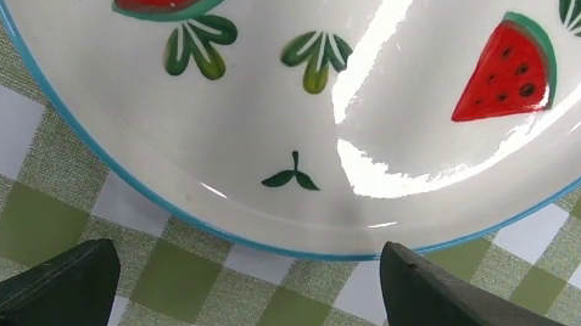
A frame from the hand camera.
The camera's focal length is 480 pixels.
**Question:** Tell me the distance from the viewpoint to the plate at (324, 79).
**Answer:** roughly 14.4 cm

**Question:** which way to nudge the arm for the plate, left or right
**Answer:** right

